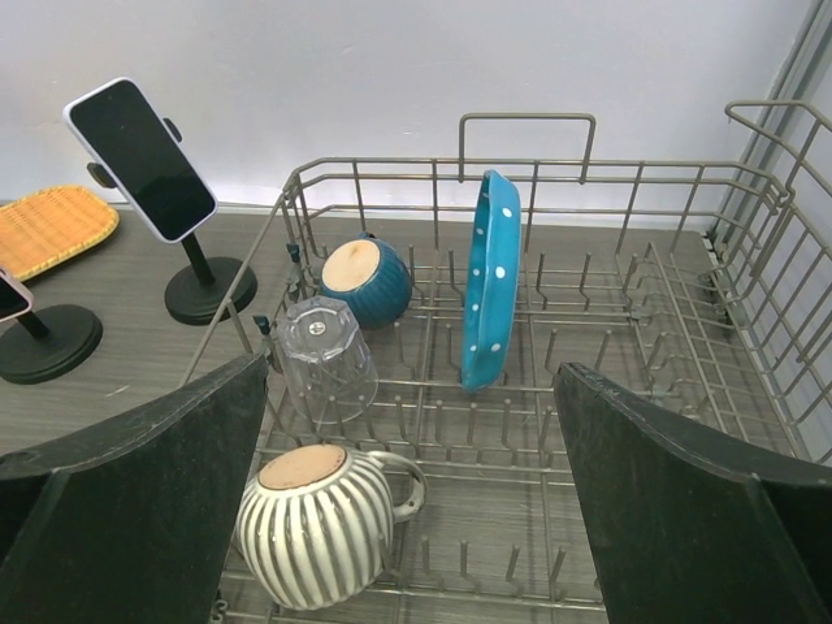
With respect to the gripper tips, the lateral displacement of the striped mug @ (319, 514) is 5.5 cm to the left.
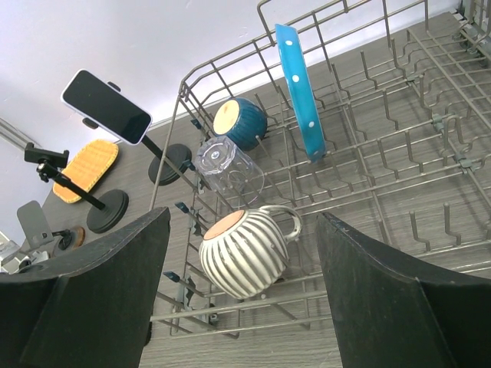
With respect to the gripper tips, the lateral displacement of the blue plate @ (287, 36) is 5.0 cm to the right.
